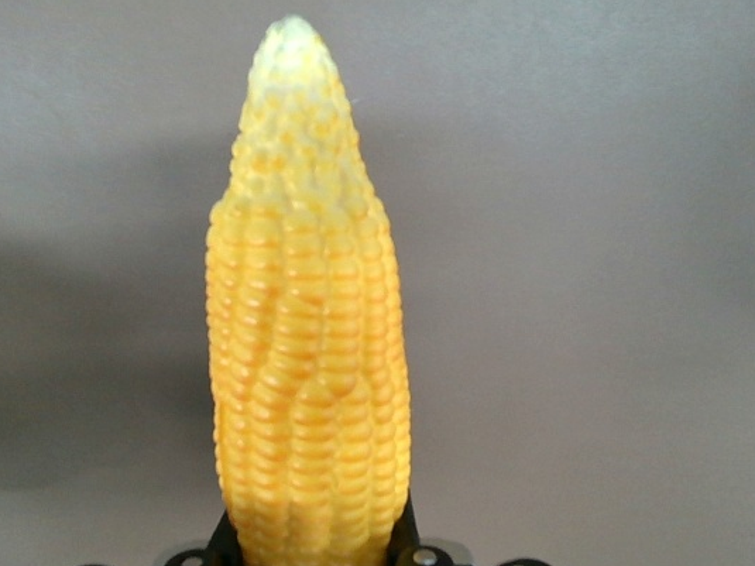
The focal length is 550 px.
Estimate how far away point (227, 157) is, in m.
0.34
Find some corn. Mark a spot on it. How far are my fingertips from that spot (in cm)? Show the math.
Where the fingertips would meet: pixel (323, 511), depth ≈ 16.4 cm
Corn: pixel (309, 381), depth ≈ 11.5 cm
Forward = object depth - fingertip depth = 11.5 - 16.4 = -4.9 cm
Right of the fingertips ≈ 0.0 cm
Down from the fingertips ≈ -4.5 cm
Distance = sqrt(forward^2 + right^2 + down^2) = sqrt((-4.9)^2 + 0.0^2 + (-4.5)^2) = 6.7 cm
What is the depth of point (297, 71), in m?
0.12
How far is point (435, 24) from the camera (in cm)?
29.9
